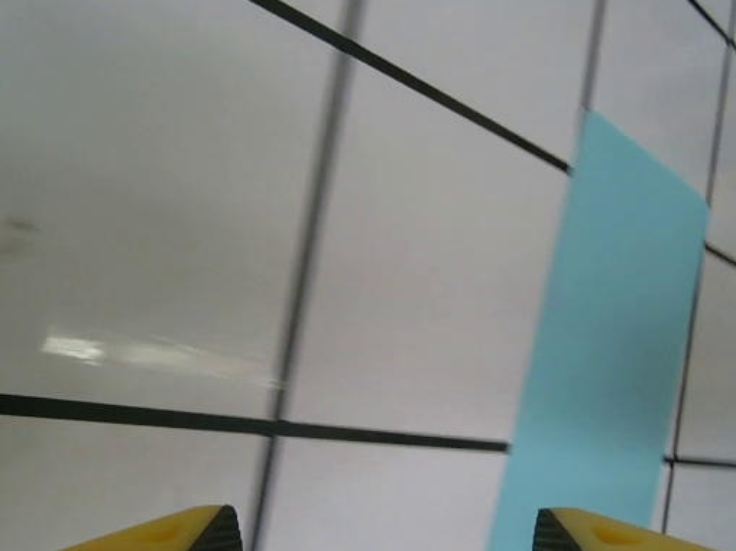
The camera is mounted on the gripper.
Question: The light turquoise sheet at x=613, y=394, relative to the gripper: left side or right side?
Answer: Right.

Question: Would a 30 centimeters advance of the TCP along its approach vector fall short of the light turquoise sheet at x=613, y=394? Return a boolean.
Answer: False

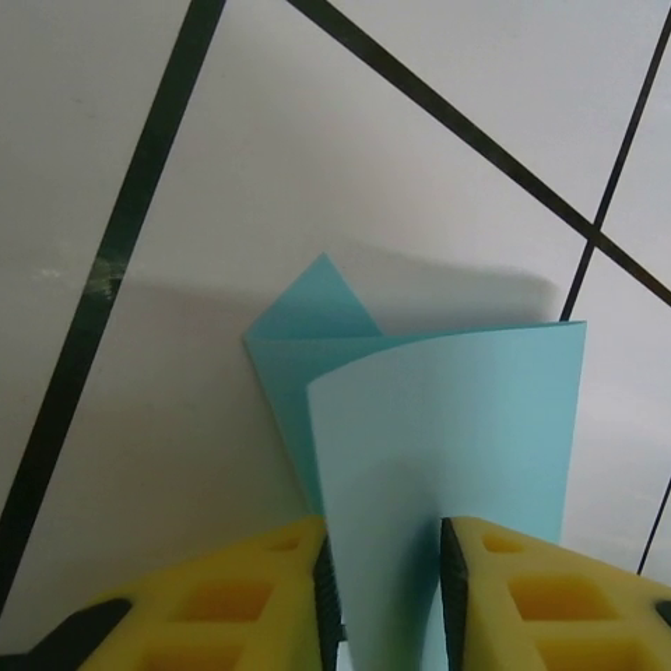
Question: The paper at x=450, y=421, relative to the gripper: left side or right side?
Answer: Right.

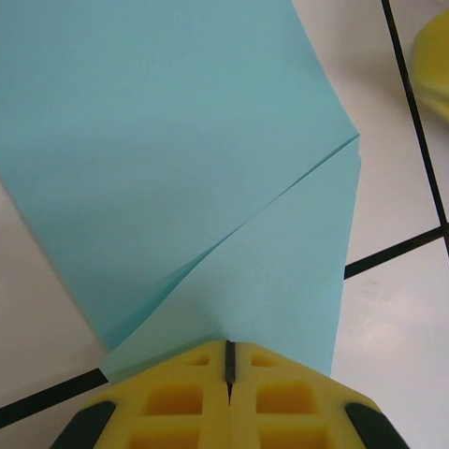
Question: The paper at x=161, y=141, relative to the gripper: left side or right side?
Answer: Left.

